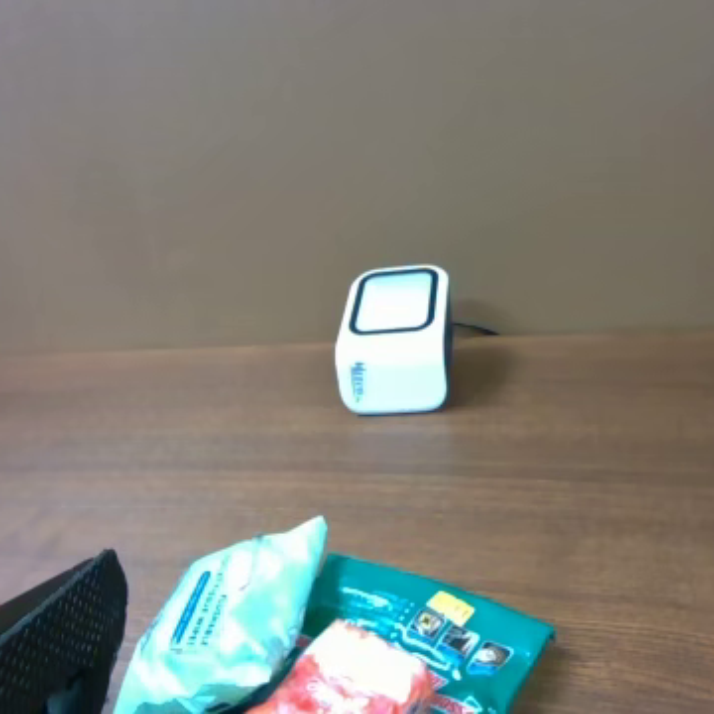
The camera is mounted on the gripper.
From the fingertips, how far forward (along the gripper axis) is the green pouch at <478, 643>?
13.9 cm more.
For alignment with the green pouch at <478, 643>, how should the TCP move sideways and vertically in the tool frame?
1.8 cm right and 16.9 cm down in the gripper's frame.
